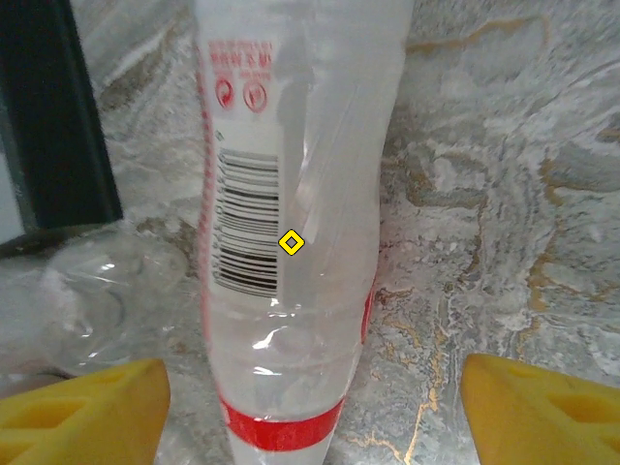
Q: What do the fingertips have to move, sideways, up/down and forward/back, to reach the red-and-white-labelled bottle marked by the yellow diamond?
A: Travel 0.6 cm left, 3.1 cm up and 1.3 cm forward.
